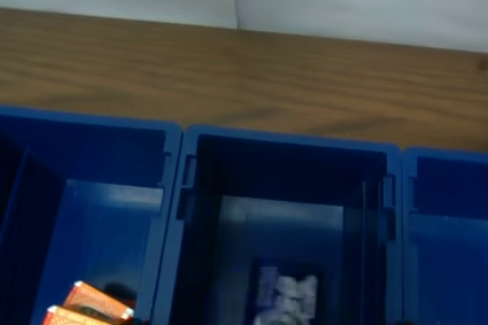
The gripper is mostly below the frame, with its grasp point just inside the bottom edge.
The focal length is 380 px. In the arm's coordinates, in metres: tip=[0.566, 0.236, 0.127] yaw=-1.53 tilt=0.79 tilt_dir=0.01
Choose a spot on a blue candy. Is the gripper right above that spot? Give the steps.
Blue candy: pixel (280, 312)
Going straight down, the gripper lands at: (271, 321)
Offset right in the image: about 0.005 m
Offset up in the image: about 0.005 m
Image right, in the arm's axes = (cos(yaw), sin(yaw)) = (cos(-1.53), sin(-1.53)) = (0.041, -0.999)
Image up, in the arm's axes = (-sin(yaw), cos(yaw)) = (0.999, 0.041)
Move = offset right * image right + offset up * image up = 0.005 * (0.041, -0.999) + 0.005 * (0.999, 0.041) = (0.005, -0.005) m
Goal = tip + move = (0.566, 0.236) + (0.005, -0.005) = (0.571, 0.231) m
Distance to move = sqrt(0.005^2 + (-0.005)^2) = 0.007 m
Lined up (within 0.02 m)? 0.007 < 0.02, so yes
